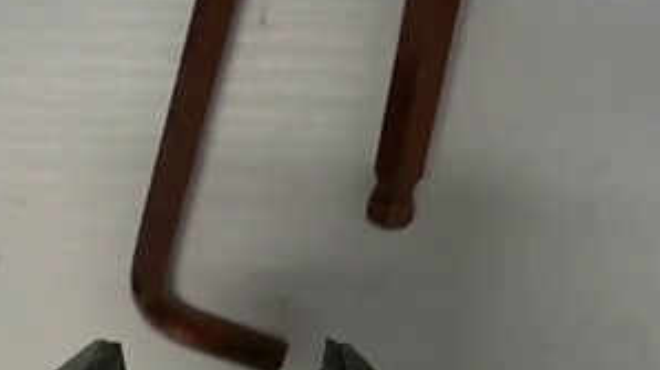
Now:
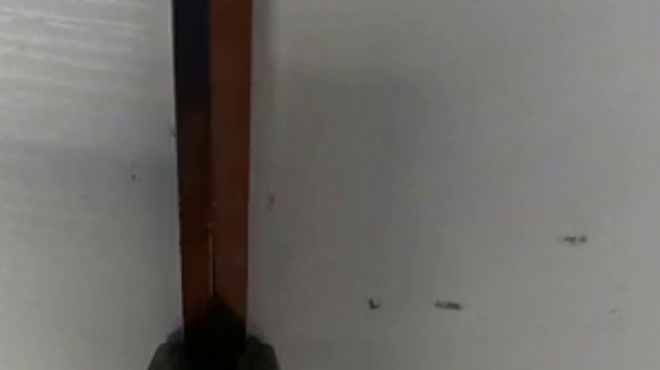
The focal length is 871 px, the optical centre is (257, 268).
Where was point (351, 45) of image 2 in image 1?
out of view
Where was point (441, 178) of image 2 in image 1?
out of view
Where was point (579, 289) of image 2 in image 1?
out of view
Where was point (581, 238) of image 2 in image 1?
out of view
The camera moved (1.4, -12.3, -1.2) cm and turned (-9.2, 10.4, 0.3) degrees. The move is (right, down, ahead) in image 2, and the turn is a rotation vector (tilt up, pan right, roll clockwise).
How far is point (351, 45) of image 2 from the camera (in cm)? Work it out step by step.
In image 1: out of view, so can't triangulate
Estimated depth ≈ 11.5 cm
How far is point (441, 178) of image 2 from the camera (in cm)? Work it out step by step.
In image 1: out of view, so can't triangulate
Estimated depth ≈ 12.7 cm
